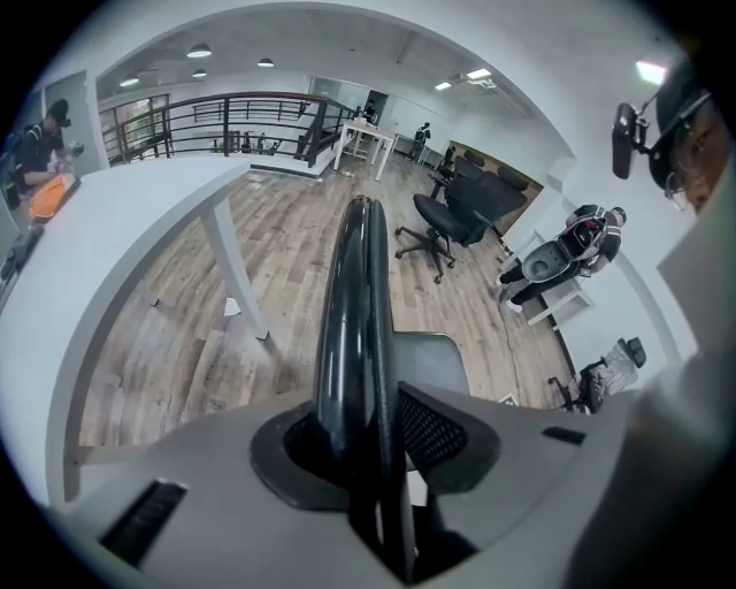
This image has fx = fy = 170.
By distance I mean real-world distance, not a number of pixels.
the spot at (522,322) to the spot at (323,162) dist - 3.61 metres
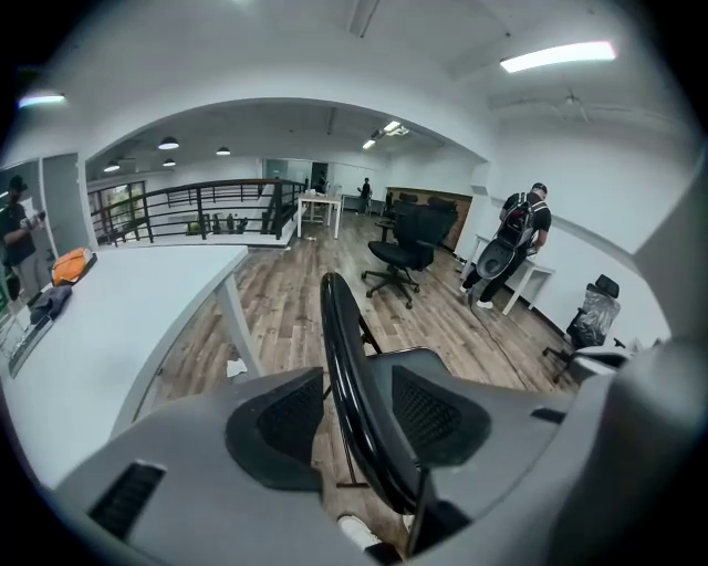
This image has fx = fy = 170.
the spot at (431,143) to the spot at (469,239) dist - 3.34 metres
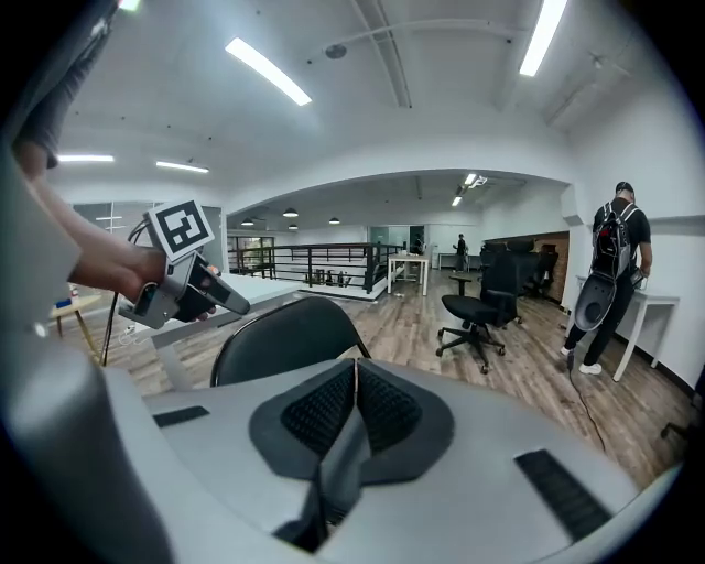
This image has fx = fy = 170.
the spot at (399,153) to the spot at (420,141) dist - 0.41 metres
